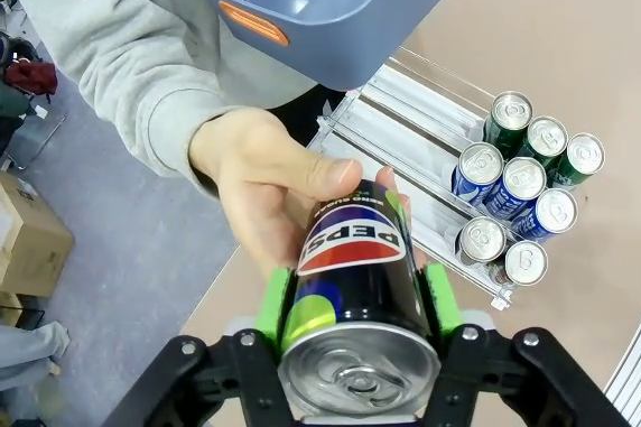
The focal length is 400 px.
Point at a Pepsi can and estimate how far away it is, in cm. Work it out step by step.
Location: (479, 168)
Endpoints: (459, 163), (496, 181)
Span in the image = √((496 - 459)² + (181 - 163)²) = 41 px
True span ≈ 4.8 cm
Depth = focal length × true span / span in the image = 400 × 4.8 / 41 = 46.8 cm
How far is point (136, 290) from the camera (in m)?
1.50
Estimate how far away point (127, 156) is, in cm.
172.6
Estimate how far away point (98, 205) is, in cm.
166.7
